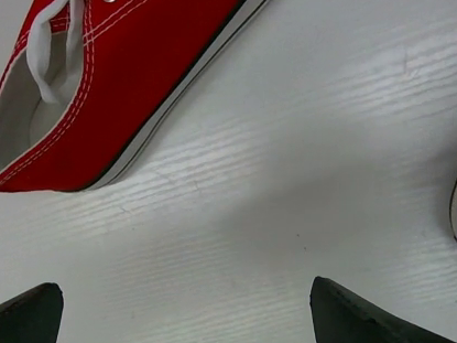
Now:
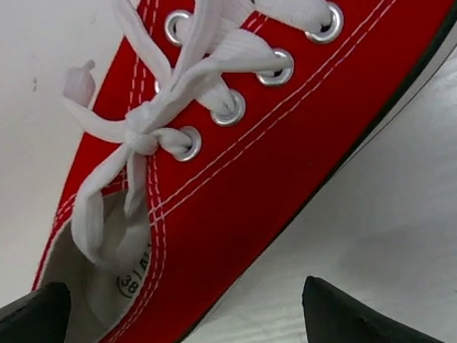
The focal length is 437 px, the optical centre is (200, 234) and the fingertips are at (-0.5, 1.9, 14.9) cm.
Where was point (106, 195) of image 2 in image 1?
[53, 32]
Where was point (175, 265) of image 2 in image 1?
[101, 87]
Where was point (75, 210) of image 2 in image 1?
[30, 36]
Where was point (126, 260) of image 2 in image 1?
[66, 96]
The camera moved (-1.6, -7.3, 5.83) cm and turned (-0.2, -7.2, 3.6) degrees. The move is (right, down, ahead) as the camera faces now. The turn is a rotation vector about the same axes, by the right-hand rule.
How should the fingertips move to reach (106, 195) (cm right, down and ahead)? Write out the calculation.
Match in image 1: (53, 32)
Lens distortion: small
Corrected for the turn = (53, 32) rotated by (0.2, 7.2, -3.6) degrees = (100, 45)
Shift in y = 45 - 195 = -150 px
Pixels from centre = 45 - 234 = -189 px
Depth = (focal length * move down - pixels from centre * move ahead) / shift = (437 * (-7.3) - (-189) * 5.83) / (-150) = (-3190.1 - (-1101.87)) / (-150) = -2088.23 / (-150) = 13.9 cm
Right of the camera = (x - centre x) * depth / focal length = (106 - 200) * 13.9 / 437 = -3.0 cm
Down from the camera = (y - centre y) * depth / focal length = (195 - 234) * 13.9 / 437 = -1.2 cm
From the fingertips = (right, down, depth) - fingertips = (-3.0, -1.2, 13.9) - (-0.5, 1.9, 14.9) = (-2.5, -3.1, -1.0) cm
Between the fingers? no
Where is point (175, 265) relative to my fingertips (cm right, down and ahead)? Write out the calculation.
Match in image 1: (101, 87)
Lens distortion: small
Corrected for the turn = (101, 87) rotated by (0.2, 7.2, -3.6) degrees = (148, 93)
Shift in y = 93 - 265 = -172 px
Pixels from centre = 93 - 234 = -141 px
Depth = (focal length * move down - pixels from centre * move ahead) / shift = (437 * (-7.3) - (-141) * 5.83) / (-172) = (-3190.1 - (-822.03)) / (-172) = -2368.07 / (-172) = 13.8 cm
Right of the camera = (x - centre x) * depth / focal length = (175 - 200) * 13.8 / 437 = -0.8 cm
Down from the camera = (y - centre y) * depth / focal length = (265 - 234) * 13.8 / 437 = 1.0 cm
From the fingertips = (right, down, depth) - fingertips = (-0.8, 1.0, 13.8) - (-0.5, 1.9, 14.9) = (-0.3, -0.9, -1.1) cm
Between the fingers? maybe
